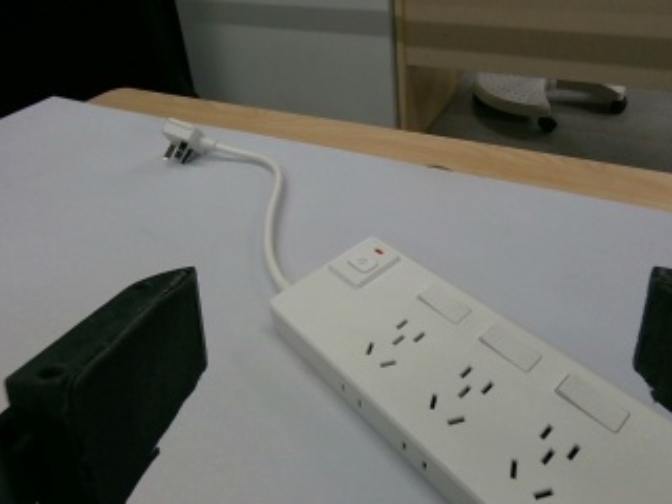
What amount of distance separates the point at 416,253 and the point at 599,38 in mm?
1207

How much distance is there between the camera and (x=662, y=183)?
38.5 centimetres

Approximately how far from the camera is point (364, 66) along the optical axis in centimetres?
152.1

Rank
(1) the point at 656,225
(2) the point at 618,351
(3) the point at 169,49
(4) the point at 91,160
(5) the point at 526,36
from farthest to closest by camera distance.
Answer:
(3) the point at 169,49 → (5) the point at 526,36 → (4) the point at 91,160 → (1) the point at 656,225 → (2) the point at 618,351

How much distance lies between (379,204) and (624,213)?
0.190 metres

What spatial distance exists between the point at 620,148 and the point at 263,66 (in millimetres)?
1353

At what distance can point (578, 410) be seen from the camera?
0.193m

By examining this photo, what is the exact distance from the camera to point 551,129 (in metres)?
1.728

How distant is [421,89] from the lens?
163.7 centimetres

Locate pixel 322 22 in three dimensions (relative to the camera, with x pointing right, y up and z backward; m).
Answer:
(-0.042, 0.750, -1.492)

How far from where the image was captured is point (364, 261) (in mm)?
285

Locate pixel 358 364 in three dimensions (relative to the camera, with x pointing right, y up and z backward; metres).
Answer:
(0.012, -0.057, -0.230)

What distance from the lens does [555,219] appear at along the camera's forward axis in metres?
0.333

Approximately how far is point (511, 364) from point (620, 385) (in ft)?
0.214

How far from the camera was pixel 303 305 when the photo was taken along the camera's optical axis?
0.876 ft

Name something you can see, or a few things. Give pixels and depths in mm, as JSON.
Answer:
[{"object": "strip", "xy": [479, 395], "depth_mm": 206}]

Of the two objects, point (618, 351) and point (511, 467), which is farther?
point (618, 351)
